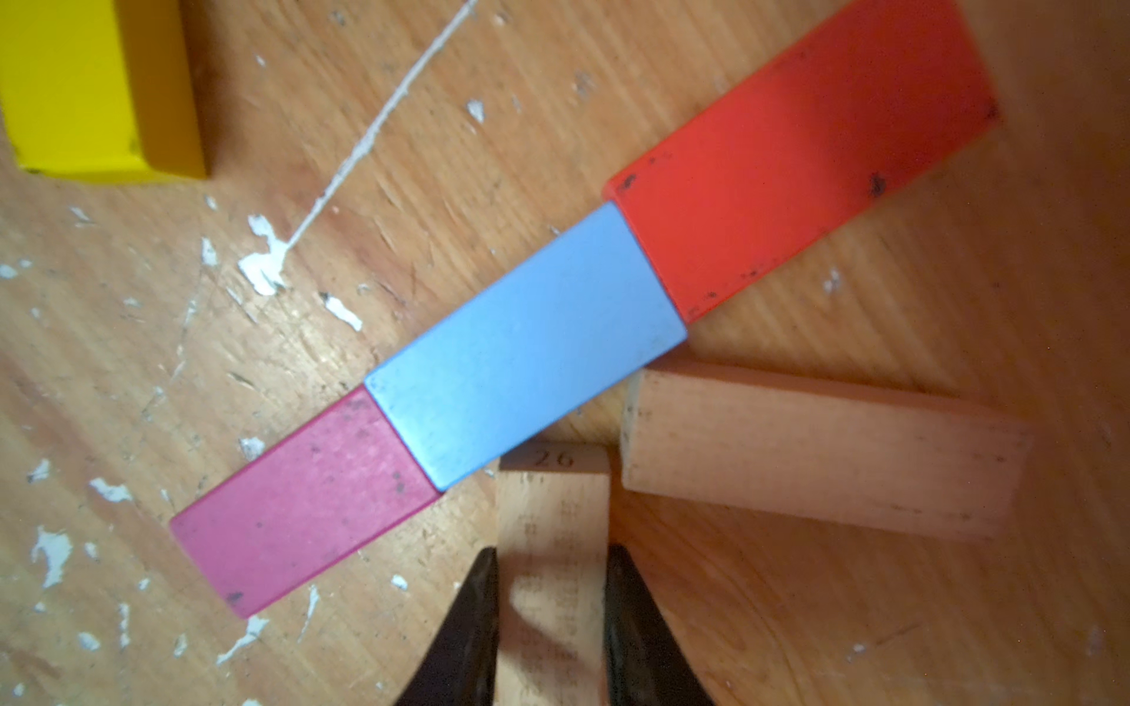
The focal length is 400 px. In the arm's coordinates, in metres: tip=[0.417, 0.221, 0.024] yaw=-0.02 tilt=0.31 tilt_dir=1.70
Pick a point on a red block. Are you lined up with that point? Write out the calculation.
Red block: at (796, 154)
Spot straight below the gripper: (555, 569)
Error right in the image ≈ 0.042 m
Error up in the image ≈ 0.086 m
Image right, in the arm's axes = (cos(yaw), sin(yaw)) = (cos(-0.02), sin(-0.02)) = (1.000, -0.020)
Image up, in the arm's axes = (-sin(yaw), cos(yaw)) = (0.020, 1.000)
Move = error right * image right + error up * image up = 0.042 * (1.000, -0.020) + 0.086 * (0.020, 1.000) = (0.044, 0.085) m
Target = tip + move = (0.417, 0.221) + (0.044, 0.085) = (0.461, 0.306) m
Length of the move = sqrt(0.044^2 + 0.085^2) = 0.096 m
Lined up (within 0.02 m)? 0.096 >= 0.02, so no
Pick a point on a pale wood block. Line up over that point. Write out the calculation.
Pale wood block: at (554, 507)
Spot straight below the gripper: (555, 569)
Error right in the image ≈ 0.001 m
Error up in the image ≈ 0.020 m
Image right, in the arm's axes = (cos(yaw), sin(yaw)) = (cos(-0.02), sin(-0.02)) = (1.000, -0.020)
Image up, in the arm's axes = (-sin(yaw), cos(yaw)) = (0.020, 1.000)
Move = error right * image right + error up * image up = 0.001 * (1.000, -0.020) + 0.020 * (0.020, 1.000) = (0.001, 0.020) m
Target = tip + move = (0.417, 0.221) + (0.001, 0.020) = (0.418, 0.241) m
Length of the move = sqrt(0.001^2 + 0.020^2) = 0.02002 m
Lined up before moving (within 0.02 m)? 0.02002 >= 0.02, so no
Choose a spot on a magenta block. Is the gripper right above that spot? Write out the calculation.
Magenta block: at (298, 495)
Spot straight below the gripper: (555, 569)
Error right in the image ≈ -0.056 m
Error up in the image ≈ 0.020 m
Image right, in the arm's axes = (cos(yaw), sin(yaw)) = (cos(-0.02), sin(-0.02)) = (1.000, -0.020)
Image up, in the arm's axes = (-sin(yaw), cos(yaw)) = (0.020, 1.000)
Move = error right * image right + error up * image up = -0.056 * (1.000, -0.020) + 0.020 * (0.020, 1.000) = (-0.056, 0.021) m
Target = tip + move = (0.417, 0.221) + (-0.056, 0.021) = (0.361, 0.242) m
Length of the move = sqrt((-0.056)^2 + 0.021^2) = 0.060 m
Lined up (within 0.02 m)? 0.060 >= 0.02, so no
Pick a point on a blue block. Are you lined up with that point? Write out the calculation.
Blue block: at (525, 342)
Spot straight below the gripper: (555, 569)
Error right in the image ≈ -0.006 m
Error up in the image ≈ 0.053 m
Image right, in the arm's axes = (cos(yaw), sin(yaw)) = (cos(-0.02), sin(-0.02)) = (1.000, -0.020)
Image up, in the arm's axes = (-sin(yaw), cos(yaw)) = (0.020, 1.000)
Move = error right * image right + error up * image up = -0.006 * (1.000, -0.020) + 0.053 * (0.020, 1.000) = (-0.005, 0.053) m
Target = tip + move = (0.417, 0.221) + (-0.005, 0.053) = (0.412, 0.274) m
Length of the move = sqrt((-0.005)^2 + 0.053^2) = 0.053 m
Lined up (within 0.02 m)? 0.053 >= 0.02, so no
